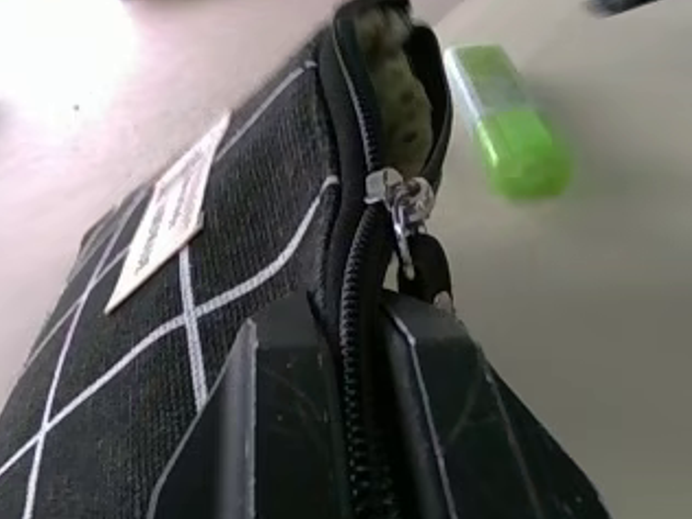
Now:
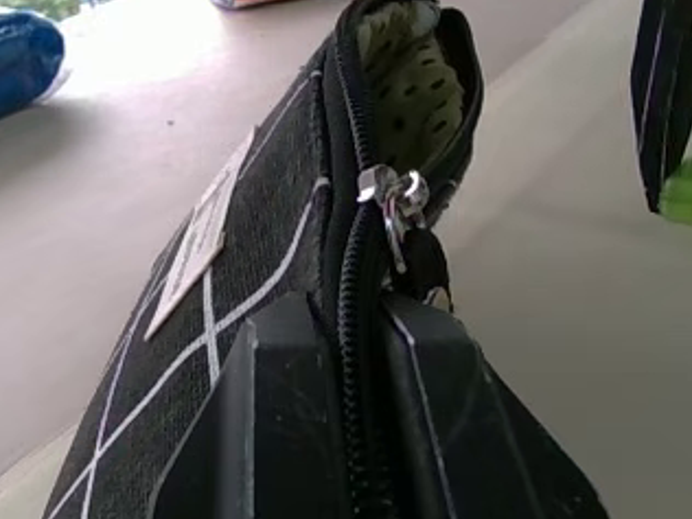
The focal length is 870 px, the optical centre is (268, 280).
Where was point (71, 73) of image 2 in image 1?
out of view
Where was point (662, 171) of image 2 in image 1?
moved
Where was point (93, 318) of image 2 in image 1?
[13, 303]
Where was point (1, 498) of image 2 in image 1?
out of view
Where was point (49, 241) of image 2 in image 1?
out of view
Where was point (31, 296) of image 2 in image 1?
out of view
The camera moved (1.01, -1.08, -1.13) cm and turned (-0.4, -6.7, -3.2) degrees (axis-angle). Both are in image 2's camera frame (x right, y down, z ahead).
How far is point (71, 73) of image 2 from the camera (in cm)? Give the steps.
Same point in image 1: out of view, so can't triangulate
Depth by eye ≈ 52.8 cm
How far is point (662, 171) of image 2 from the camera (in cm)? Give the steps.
Same point in image 1: it moved, so can't triangulate
Depth by eye ≈ 25.5 cm
